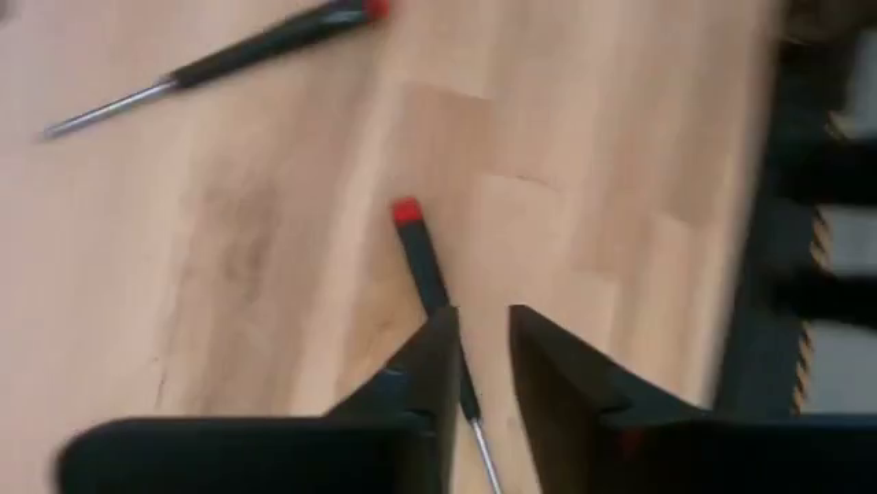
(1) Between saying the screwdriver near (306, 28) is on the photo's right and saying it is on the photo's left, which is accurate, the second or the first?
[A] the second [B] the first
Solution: A
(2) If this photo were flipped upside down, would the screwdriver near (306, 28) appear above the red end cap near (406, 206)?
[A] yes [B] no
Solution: B
